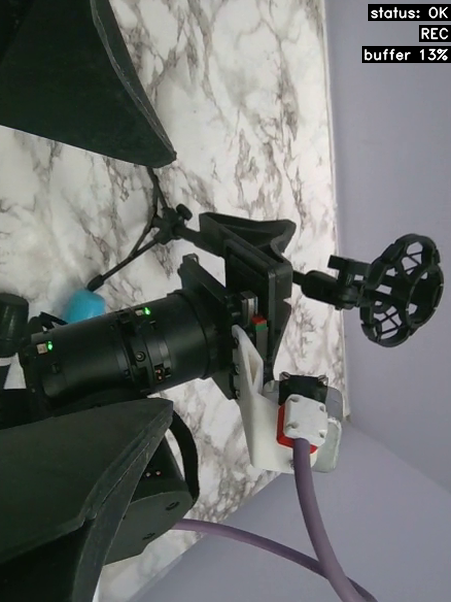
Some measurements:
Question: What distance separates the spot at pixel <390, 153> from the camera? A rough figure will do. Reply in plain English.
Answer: 586 mm, roughly.

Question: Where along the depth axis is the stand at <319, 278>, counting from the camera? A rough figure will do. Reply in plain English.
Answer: About 288 mm from the camera.

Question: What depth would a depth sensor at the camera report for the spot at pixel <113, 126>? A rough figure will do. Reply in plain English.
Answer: It's about 114 mm away.

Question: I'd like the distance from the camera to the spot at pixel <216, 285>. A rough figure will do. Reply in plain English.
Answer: Close to 250 mm.

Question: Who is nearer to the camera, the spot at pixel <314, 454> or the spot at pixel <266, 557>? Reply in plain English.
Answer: The spot at pixel <314, 454>.

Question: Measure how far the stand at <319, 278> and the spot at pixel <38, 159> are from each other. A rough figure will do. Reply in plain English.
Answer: ~317 mm

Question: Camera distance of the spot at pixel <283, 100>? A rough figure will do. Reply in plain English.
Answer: I'd estimate 564 mm.

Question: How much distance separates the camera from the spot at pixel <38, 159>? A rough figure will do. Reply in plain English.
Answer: Depth: 410 mm.

